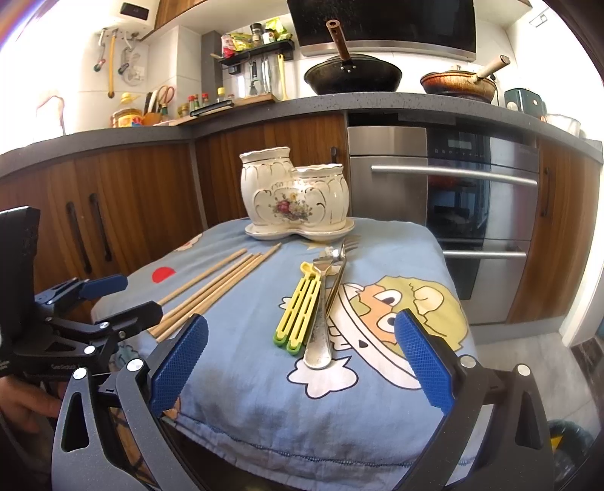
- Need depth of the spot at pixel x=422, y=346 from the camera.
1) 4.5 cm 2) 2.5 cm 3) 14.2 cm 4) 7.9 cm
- 4)
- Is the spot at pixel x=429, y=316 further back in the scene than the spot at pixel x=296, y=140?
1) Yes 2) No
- 2)
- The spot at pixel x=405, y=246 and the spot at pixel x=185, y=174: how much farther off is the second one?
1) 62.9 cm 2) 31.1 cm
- 2)
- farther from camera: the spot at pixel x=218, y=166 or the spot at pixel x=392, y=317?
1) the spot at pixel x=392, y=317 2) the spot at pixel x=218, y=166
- 2)
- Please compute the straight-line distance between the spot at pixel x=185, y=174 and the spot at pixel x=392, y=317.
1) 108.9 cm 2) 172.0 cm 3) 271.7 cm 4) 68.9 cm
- 4)
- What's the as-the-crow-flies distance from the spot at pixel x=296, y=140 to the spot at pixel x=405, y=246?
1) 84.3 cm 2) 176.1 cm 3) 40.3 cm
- 3)
